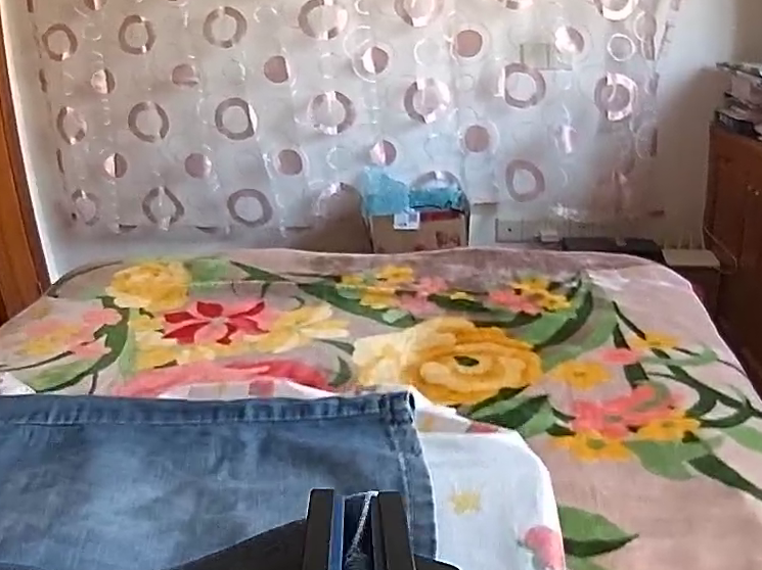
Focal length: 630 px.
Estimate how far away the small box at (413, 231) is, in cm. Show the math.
Actual size ≈ 29.1 cm
Opposite edges: (370, 236), (468, 225)
Size in the image = √((468 − 370)² + (236 − 225)²) = 99 px
Distance = focal length × actual size ÷ size in the image = 630 × 29.1 ÷ 99 = 185.2 cm
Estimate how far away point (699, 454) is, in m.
0.728
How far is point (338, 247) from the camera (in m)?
2.112
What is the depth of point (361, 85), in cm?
188.3
